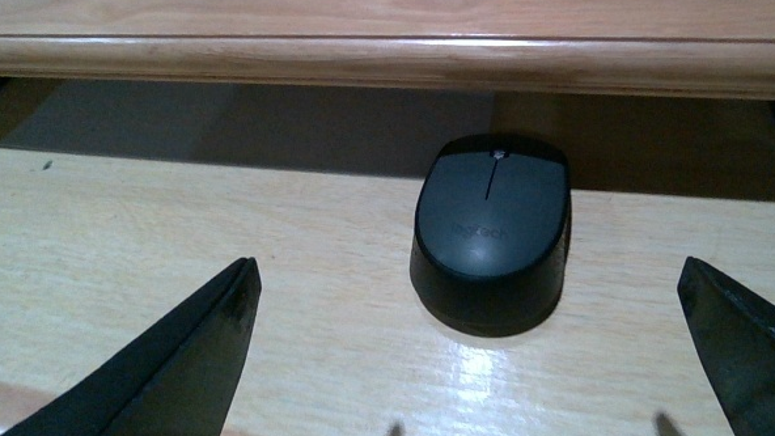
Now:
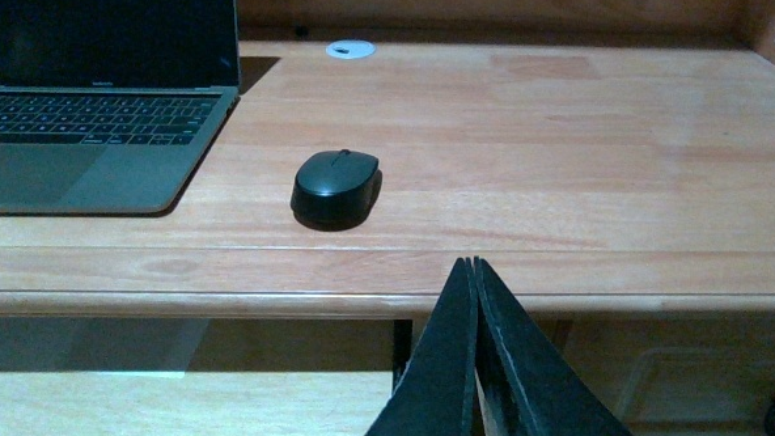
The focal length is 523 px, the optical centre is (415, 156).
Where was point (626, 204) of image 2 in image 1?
out of view
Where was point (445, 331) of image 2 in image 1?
on the gripper
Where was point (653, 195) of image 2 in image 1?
out of view
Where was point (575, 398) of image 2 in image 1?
on the gripper
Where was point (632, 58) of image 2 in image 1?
out of view
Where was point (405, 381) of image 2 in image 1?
on the gripper
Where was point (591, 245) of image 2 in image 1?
out of view
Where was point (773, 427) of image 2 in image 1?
out of view
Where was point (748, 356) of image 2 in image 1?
out of view
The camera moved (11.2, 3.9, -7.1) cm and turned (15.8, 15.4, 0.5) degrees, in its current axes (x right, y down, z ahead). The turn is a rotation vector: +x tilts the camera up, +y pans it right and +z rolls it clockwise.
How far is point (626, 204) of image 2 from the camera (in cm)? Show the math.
Match in image 1: out of view, so can't triangulate
Depth: about 41.6 cm
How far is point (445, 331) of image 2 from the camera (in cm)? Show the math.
Match in image 1: it moves with the camera, so can't triangulate
Depth: about 7.7 cm
